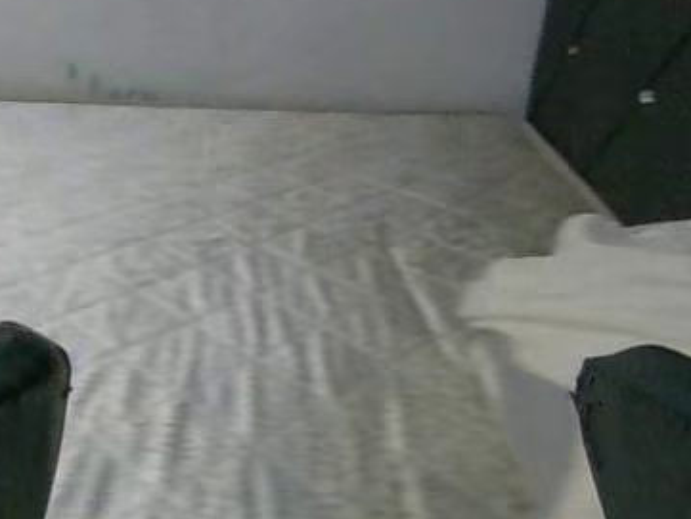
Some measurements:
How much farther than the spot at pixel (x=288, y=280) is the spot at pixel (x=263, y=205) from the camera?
17.5cm.
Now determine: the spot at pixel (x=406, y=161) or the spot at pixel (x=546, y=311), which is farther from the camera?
The spot at pixel (x=406, y=161).
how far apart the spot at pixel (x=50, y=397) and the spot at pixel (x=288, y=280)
82.3cm.
